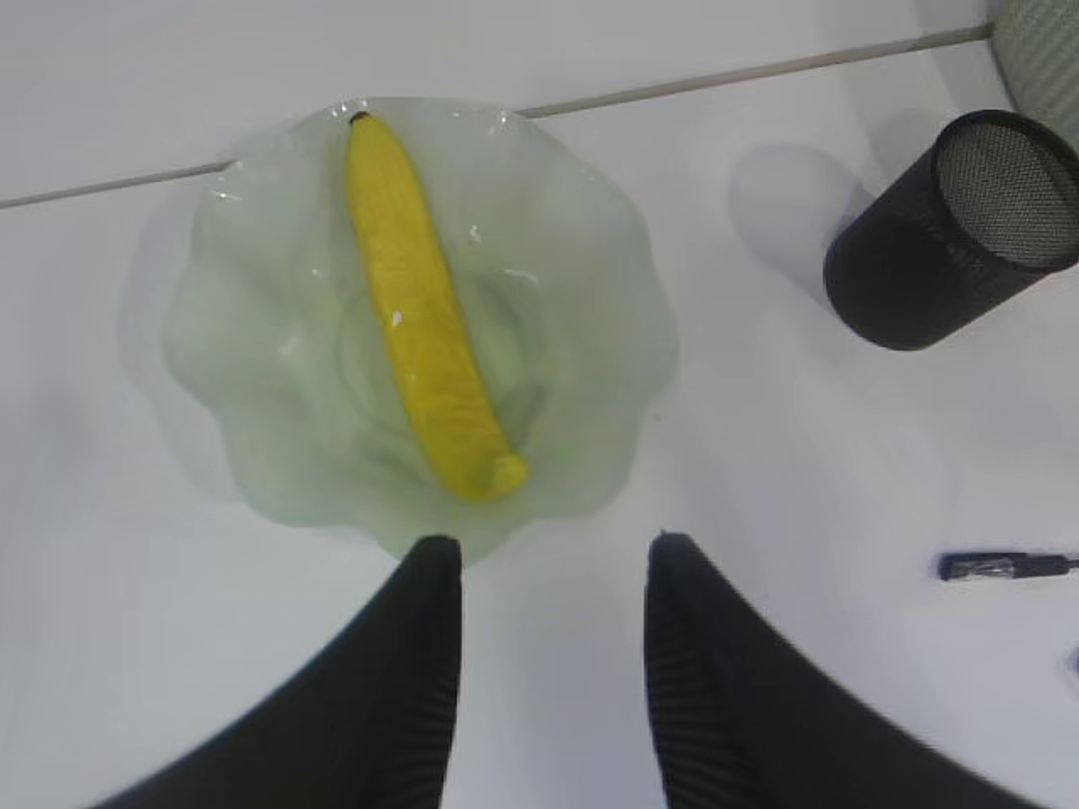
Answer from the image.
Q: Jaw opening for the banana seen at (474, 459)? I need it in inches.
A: My estimate is 1.4in.
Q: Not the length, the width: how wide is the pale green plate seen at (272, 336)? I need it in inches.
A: The pale green plate seen at (272, 336): about 8.4in.
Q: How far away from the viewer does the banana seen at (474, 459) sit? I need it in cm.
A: 33.6cm or so.
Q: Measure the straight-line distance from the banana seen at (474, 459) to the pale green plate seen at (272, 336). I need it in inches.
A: Estimated: 4.8in.
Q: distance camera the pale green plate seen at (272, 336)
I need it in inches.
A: Depth: 15.2in.
